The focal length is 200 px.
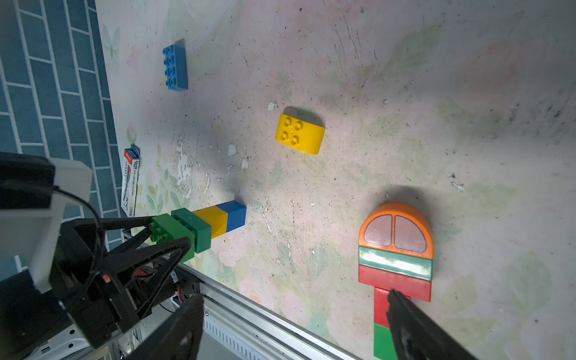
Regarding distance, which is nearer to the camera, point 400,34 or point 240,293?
point 400,34

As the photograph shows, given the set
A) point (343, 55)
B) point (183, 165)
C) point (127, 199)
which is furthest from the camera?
point (127, 199)

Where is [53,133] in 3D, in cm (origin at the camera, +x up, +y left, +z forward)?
(13.0, 62.0, 53.1)

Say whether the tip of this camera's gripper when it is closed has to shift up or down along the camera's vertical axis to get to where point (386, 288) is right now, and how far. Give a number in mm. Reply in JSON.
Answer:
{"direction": "down", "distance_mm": 40}

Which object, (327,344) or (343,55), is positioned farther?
(327,344)

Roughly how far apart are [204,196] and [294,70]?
0.269 meters

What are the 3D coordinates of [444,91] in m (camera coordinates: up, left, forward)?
(0.077, -0.134, 0.176)

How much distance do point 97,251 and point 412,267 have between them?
27.8 cm

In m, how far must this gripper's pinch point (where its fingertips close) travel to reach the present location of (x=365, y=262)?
0.130

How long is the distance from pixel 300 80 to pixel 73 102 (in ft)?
2.238

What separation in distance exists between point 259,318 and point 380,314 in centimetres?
22.9

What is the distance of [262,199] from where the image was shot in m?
0.312

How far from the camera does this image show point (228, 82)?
317mm

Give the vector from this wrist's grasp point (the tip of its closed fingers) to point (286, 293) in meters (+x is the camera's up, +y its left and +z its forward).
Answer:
(-0.103, 0.006, 0.216)

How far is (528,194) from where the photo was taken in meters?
0.157

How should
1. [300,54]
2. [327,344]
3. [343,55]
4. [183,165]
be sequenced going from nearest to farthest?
[343,55], [300,54], [327,344], [183,165]

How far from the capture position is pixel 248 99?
0.982 ft

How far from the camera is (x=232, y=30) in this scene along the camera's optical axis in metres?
0.299

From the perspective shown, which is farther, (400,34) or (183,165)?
(183,165)

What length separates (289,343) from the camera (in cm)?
32.2

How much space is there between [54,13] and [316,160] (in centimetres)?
77.3

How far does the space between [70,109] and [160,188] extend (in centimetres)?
35.3

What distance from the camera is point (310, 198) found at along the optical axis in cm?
26.4

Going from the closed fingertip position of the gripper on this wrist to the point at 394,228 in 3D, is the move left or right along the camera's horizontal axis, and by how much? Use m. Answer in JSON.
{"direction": "right", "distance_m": 0.093}

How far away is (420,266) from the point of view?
0.175 meters

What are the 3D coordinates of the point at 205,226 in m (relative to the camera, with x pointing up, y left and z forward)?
(-0.048, 0.107, 0.256)

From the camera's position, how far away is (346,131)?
227 millimetres
